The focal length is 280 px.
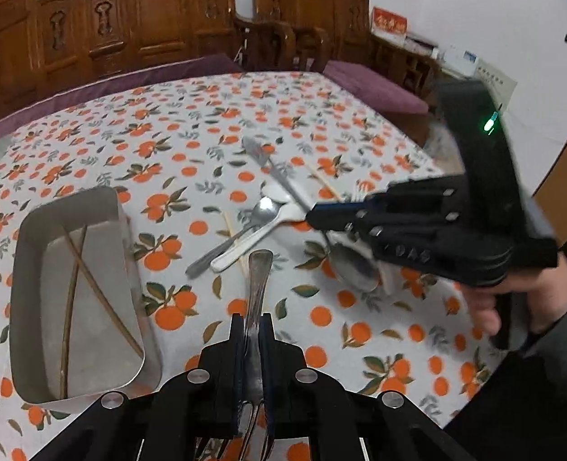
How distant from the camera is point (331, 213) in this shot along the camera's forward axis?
0.672ft

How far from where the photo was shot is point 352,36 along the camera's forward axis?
1289 mm

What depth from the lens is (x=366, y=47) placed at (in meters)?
1.354

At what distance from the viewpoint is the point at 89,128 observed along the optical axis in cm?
41.5

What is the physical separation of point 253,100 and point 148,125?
22.3 cm

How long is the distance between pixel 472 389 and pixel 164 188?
44.5 centimetres

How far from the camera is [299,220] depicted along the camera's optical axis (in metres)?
0.320

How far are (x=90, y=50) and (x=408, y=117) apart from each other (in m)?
1.426

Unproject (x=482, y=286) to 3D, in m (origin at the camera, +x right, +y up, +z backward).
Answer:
(0.107, -0.027, -0.119)

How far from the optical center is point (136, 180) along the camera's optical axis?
0.333m

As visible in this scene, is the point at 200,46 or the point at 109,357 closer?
the point at 109,357

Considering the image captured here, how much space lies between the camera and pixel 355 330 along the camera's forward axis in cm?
24.9

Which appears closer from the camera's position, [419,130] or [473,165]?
[473,165]

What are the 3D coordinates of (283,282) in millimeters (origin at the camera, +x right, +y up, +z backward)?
(0, -51, -271)

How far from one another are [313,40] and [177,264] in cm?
95.0

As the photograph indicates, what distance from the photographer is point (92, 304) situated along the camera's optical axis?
0.703 feet

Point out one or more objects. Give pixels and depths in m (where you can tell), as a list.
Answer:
- metal fork (257, 289)
- tin (25, 262): 0.189 m
- tablecloth (342, 135): 0.489 m

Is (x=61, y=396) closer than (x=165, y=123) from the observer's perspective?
Yes
